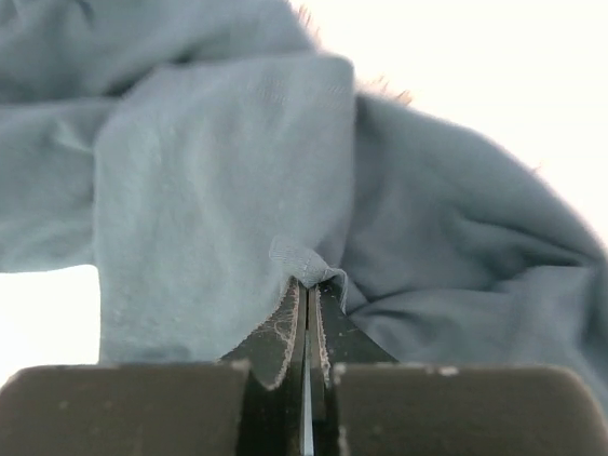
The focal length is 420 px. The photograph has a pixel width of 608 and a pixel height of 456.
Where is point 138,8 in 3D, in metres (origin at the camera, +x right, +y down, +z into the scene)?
(-0.089, -0.119, 0.229)

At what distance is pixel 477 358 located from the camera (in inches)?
6.53

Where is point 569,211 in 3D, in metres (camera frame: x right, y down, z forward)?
(0.110, -0.007, 0.171)

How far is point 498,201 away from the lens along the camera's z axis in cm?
17.8

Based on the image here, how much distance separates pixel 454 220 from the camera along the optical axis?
0.625 feet

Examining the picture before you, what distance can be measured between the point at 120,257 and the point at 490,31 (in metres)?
0.211

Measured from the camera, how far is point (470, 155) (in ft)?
0.587

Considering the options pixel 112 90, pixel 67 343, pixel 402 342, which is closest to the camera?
pixel 402 342

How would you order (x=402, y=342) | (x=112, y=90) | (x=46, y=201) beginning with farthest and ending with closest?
(x=112, y=90) > (x=46, y=201) > (x=402, y=342)

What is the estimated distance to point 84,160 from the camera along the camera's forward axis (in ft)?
0.672

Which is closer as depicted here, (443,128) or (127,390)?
(127,390)

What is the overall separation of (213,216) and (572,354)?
6.07 inches

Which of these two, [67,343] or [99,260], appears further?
[67,343]

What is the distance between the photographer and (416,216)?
195mm

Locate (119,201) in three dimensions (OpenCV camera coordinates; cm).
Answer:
(-8.6, -1.2, 19.9)

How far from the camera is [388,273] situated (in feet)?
0.632

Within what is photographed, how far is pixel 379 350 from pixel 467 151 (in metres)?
0.124

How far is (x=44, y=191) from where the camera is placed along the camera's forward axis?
0.683ft

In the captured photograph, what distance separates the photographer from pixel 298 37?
20.4 centimetres

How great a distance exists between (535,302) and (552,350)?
19mm

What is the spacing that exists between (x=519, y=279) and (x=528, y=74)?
0.325ft

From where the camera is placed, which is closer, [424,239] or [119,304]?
[424,239]

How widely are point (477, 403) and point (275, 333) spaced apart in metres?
0.066
